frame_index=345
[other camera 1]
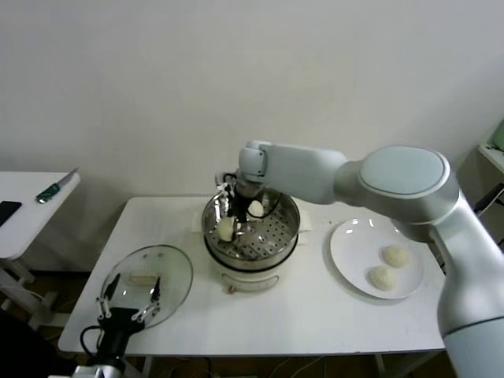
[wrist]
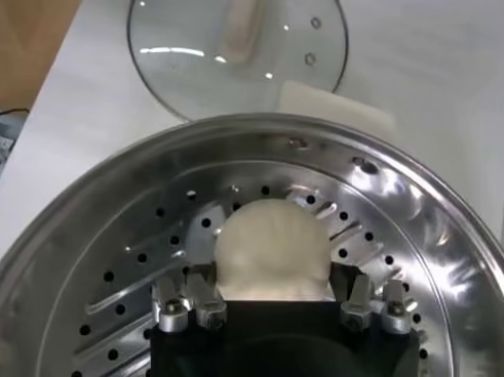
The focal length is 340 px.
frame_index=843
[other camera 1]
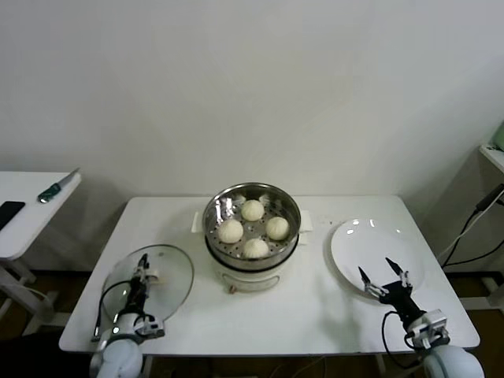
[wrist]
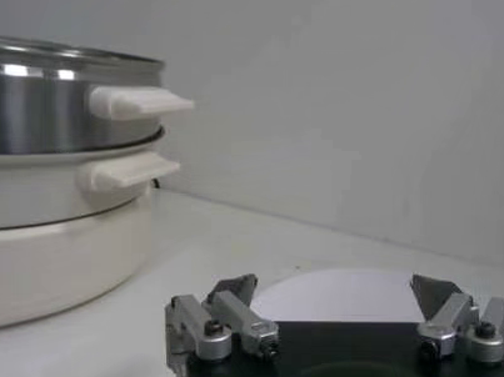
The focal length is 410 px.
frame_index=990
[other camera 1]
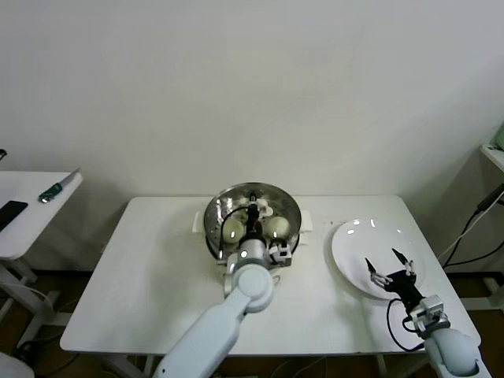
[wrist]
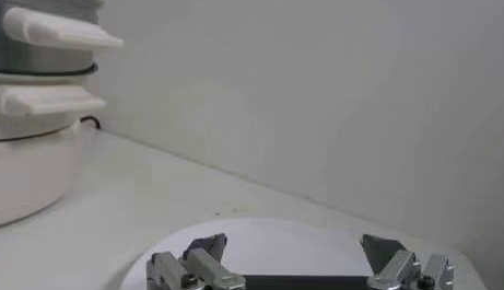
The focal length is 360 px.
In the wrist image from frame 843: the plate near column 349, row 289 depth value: 430 mm
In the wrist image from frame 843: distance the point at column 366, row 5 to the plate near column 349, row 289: 380 mm
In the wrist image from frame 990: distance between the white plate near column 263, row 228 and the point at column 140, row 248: 136 mm
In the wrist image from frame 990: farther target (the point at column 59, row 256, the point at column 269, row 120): The point at column 269, row 120
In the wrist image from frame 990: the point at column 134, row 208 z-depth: 443 mm
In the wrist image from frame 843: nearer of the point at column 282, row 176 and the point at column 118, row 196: The point at column 118, row 196
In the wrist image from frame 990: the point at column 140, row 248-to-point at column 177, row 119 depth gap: 261 mm
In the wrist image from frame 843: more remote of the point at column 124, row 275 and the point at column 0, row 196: The point at column 124, row 275
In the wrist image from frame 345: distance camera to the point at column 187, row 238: 250 mm
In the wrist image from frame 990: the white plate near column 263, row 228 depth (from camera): 416 mm
